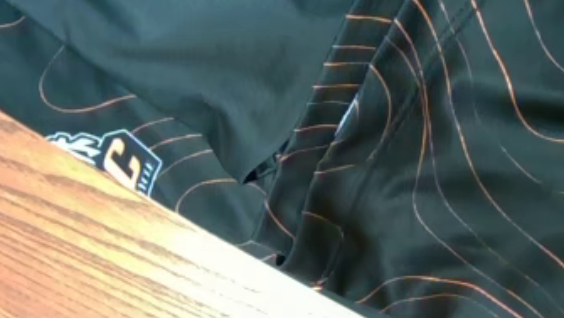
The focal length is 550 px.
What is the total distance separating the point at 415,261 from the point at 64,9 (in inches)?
6.60

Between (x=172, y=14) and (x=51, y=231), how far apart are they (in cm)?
14.3

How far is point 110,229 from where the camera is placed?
279 millimetres

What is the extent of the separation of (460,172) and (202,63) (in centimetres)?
10.4

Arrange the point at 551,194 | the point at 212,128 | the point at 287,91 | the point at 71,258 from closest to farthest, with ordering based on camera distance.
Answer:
the point at 551,194
the point at 287,91
the point at 212,128
the point at 71,258

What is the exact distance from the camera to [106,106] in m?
0.252

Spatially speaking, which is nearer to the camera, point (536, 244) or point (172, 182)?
point (536, 244)

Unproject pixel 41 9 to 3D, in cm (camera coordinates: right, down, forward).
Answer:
(-9.3, -5.8, 23.8)

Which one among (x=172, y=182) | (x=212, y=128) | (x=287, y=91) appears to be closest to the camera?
(x=287, y=91)

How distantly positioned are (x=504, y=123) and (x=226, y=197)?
11.9 centimetres

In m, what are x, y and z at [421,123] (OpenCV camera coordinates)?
(0.049, -0.012, 0.189)

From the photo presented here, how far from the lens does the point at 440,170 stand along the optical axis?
19.2 cm

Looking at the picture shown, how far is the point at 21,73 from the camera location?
10.41 inches

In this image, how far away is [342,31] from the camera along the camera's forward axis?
0.183 m

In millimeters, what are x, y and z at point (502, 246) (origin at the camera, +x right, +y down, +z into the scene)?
(80, 31, 186)

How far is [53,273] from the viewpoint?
1.006ft

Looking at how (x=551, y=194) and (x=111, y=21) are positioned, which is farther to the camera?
(x=111, y=21)

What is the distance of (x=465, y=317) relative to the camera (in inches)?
7.99

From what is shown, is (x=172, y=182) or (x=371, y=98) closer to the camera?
(x=371, y=98)

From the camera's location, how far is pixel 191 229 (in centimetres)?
25.8

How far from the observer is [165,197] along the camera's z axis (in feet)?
0.822

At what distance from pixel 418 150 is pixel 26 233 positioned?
216mm
